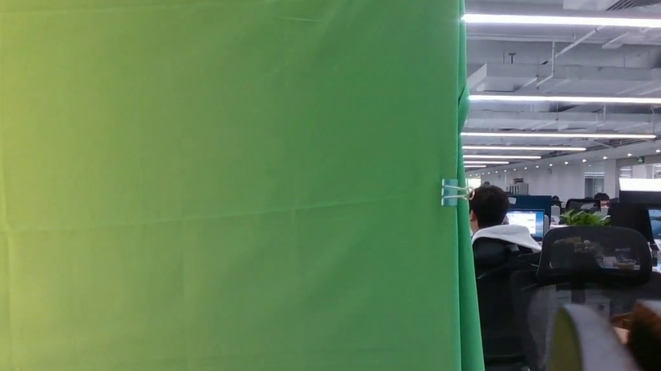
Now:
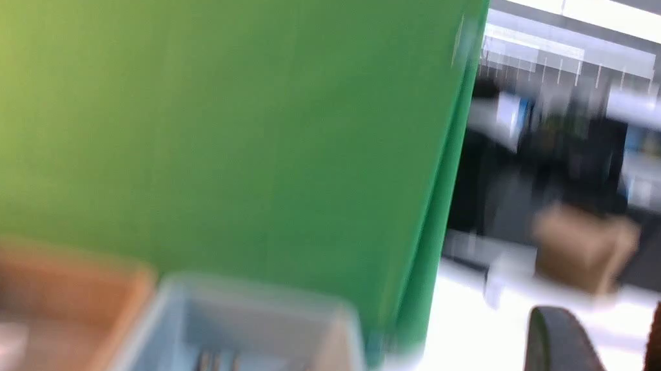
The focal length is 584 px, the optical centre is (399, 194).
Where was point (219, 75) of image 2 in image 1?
[237, 286]
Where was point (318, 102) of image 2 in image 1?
[332, 287]
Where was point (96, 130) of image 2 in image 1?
[134, 367]
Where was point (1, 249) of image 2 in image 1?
out of view
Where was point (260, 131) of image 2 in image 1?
[284, 328]
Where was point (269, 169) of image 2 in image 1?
[300, 362]
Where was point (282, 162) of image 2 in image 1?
[310, 352]
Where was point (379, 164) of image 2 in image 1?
[402, 330]
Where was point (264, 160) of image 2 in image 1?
[294, 355]
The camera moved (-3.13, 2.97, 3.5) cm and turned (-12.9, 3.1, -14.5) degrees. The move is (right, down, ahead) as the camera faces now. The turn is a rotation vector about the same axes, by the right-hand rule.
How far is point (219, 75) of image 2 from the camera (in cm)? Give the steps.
Match in image 1: (237, 286)
Lens distortion: small
Without the rotation = (237, 286) rotated by (12.9, -3.1, 14.5) degrees = (201, 107)
Shift in y = 107 - 75 = 32 px
Pixels from centre = 107 - 194 = -87 px
Depth = (focal length * move down - pixels from centre * move ahead) / shift = (584 * 2.97 - (-87) * 3.5) / 32 = (1734.48 - (-304.5)) / 32 = 2038.98 / 32 = 63.7 cm
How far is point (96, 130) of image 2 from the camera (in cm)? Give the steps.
Match in image 1: (134, 367)
Lens distortion: small
Without the rotation = (134, 367) rotated by (12.9, -3.1, 14.5) degrees = (84, 160)
Shift in y = 160 - 130 = 30 px
Pixels from centre = 160 - 194 = -34 px
Depth = (focal length * move down - pixels from centre * move ahead) / shift = (584 * 2.97 - (-34) * 3.5) / 30 = (1734.48 - (-119)) / 30 = 1853.48 / 30 = 61.8 cm
